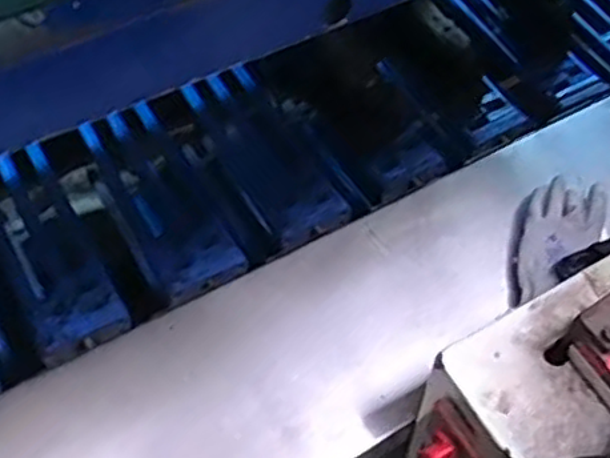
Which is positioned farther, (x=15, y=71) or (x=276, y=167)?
(x=276, y=167)

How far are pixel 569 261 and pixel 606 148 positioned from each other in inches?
9.33

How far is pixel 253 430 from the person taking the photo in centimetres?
84.2

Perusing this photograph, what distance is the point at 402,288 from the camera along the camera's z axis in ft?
3.091

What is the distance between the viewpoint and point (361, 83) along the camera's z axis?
1.095m

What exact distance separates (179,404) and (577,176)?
572 millimetres

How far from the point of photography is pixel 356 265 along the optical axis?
0.950 meters

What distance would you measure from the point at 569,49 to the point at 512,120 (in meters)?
0.207

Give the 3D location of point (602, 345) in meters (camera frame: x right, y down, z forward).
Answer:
(0.236, 0.092, 0.659)

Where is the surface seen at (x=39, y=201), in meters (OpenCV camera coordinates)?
(-0.326, -0.035, 1.068)

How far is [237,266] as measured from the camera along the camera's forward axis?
994 mm

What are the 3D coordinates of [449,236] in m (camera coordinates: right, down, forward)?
(0.171, 0.009, 0.990)

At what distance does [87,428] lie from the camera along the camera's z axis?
2.733 feet

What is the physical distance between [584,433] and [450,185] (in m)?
0.427

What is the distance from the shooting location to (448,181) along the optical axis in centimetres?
104.3

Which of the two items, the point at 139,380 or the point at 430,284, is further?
the point at 430,284

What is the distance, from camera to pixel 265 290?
36.20 inches

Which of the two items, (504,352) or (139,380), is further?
(139,380)

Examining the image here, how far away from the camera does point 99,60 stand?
0.550 metres

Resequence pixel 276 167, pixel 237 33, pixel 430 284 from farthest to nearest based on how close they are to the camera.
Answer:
pixel 276 167 → pixel 430 284 → pixel 237 33

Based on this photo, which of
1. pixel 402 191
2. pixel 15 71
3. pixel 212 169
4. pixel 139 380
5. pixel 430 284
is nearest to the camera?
pixel 15 71

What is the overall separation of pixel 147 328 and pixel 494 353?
0.377 m

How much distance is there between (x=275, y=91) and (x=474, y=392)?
59.8cm
